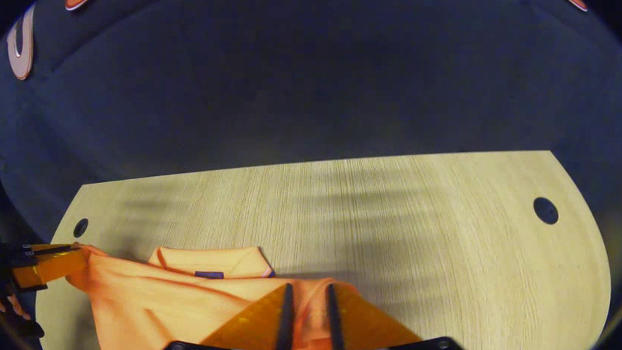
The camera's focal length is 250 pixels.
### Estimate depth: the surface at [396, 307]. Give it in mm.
About 183mm

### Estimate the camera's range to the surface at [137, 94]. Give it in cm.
About 23.9cm

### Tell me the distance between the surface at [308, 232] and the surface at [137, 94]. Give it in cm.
About 30.0cm

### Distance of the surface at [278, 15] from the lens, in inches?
About 6.8in

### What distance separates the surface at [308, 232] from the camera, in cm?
About 26.9cm

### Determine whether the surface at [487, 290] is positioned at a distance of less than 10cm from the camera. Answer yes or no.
No

